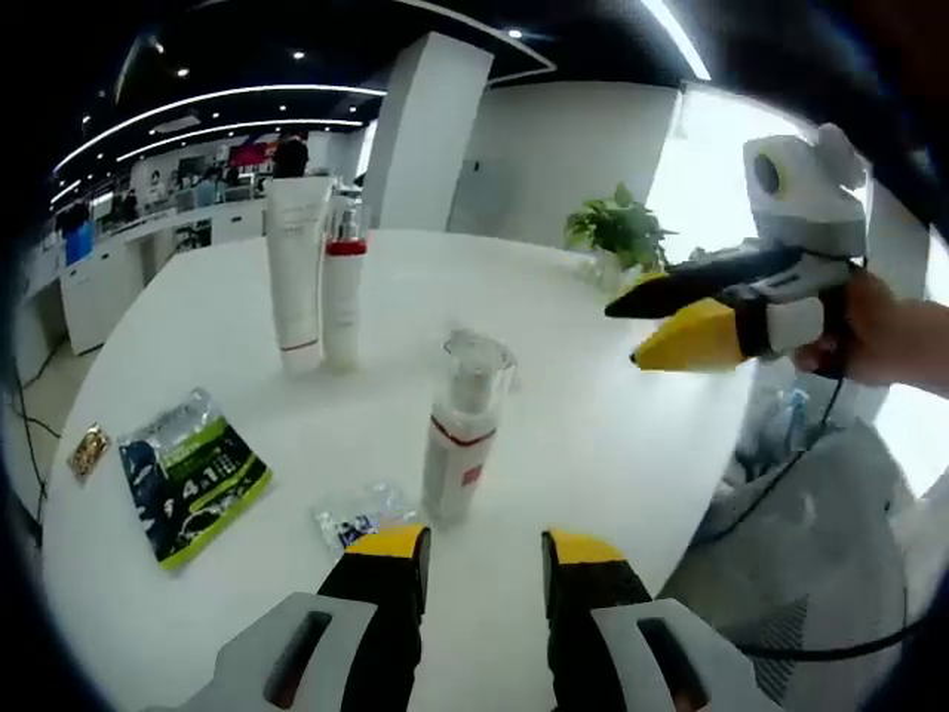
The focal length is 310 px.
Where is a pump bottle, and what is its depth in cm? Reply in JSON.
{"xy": [461, 430], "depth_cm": 14.4}
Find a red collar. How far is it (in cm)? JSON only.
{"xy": [347, 249], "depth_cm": 23.1}
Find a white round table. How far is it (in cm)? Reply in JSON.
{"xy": [623, 447], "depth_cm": 30.3}
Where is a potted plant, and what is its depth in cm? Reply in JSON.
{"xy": [616, 230], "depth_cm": 87.9}
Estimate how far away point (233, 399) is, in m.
0.22
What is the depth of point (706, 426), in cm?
38.8
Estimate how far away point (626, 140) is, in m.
1.77
